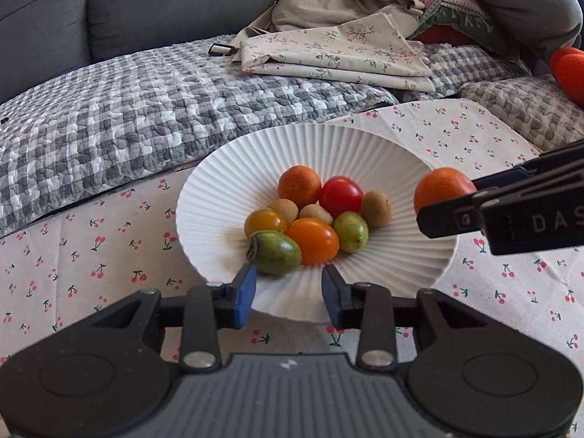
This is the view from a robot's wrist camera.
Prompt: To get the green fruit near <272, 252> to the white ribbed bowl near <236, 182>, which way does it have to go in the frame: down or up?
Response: up

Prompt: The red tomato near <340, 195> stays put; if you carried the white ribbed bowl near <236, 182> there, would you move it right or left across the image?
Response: right

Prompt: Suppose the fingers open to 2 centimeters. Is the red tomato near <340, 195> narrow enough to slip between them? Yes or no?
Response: no

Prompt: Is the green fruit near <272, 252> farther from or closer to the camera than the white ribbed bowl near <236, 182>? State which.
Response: closer

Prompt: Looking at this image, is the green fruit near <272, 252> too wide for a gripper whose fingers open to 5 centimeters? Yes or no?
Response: no

